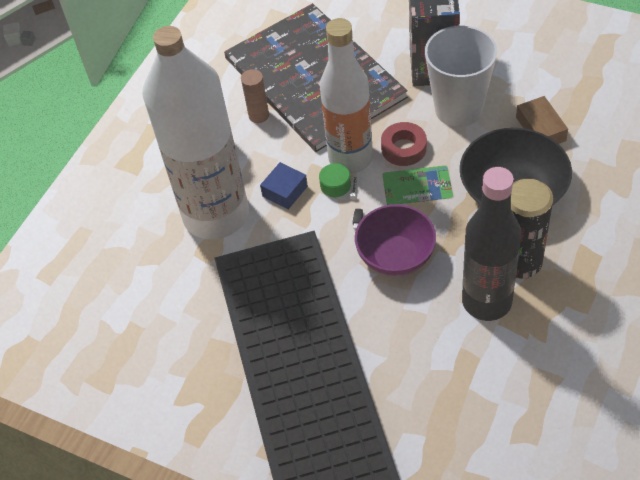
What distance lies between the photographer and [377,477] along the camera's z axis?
1.103 metres

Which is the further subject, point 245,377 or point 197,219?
point 197,219

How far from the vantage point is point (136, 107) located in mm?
1467

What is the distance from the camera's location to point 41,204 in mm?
1379

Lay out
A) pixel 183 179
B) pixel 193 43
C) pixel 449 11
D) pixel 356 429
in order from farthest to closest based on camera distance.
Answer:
pixel 193 43
pixel 449 11
pixel 183 179
pixel 356 429

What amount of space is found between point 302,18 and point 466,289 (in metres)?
0.539

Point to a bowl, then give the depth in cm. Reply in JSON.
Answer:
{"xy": [517, 157], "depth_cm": 134.6}

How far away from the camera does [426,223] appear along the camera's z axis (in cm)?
127.0

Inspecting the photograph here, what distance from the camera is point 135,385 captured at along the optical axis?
121.0 centimetres

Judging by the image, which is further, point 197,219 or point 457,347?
point 197,219

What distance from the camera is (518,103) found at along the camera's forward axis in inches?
55.59

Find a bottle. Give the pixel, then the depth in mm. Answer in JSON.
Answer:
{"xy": [195, 138], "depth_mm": 1165}

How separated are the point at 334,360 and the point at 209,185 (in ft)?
0.837

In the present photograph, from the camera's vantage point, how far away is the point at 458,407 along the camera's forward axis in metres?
1.160

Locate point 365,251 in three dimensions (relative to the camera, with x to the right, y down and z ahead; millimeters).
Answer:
(56, 14, 1275)

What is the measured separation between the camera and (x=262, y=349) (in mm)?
1208

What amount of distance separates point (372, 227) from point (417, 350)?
0.567ft

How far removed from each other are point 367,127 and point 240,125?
207mm

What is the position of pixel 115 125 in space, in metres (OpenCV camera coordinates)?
(-0.286, -0.160, 1.450)
